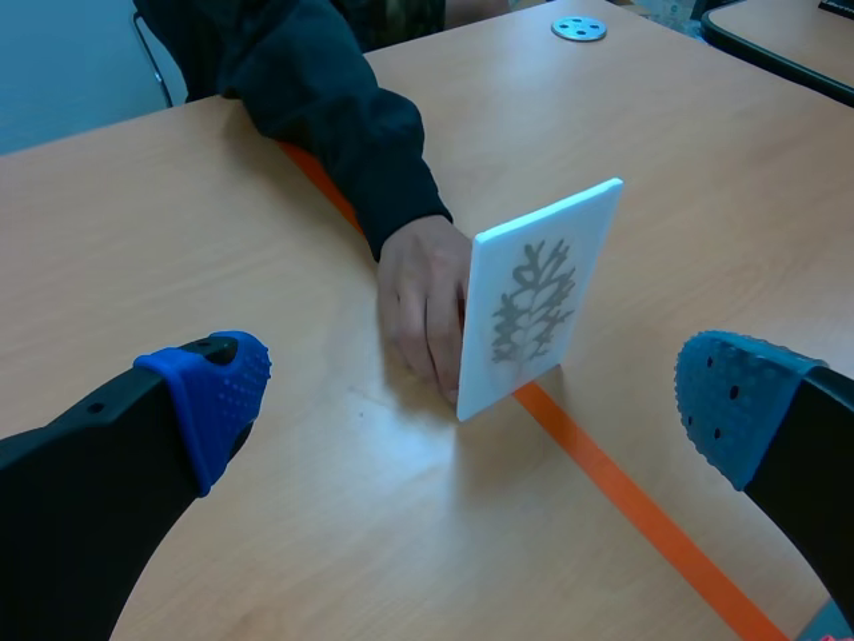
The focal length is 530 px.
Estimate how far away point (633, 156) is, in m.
0.54
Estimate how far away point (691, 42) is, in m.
0.73
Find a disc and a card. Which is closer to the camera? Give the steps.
Disc: pixel (578, 26), depth ≈ 73.8 cm
Card: pixel (537, 298), depth ≈ 28.6 cm
Comparison: 28.6 < 73.8
Closer: card
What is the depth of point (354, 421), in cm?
33.5
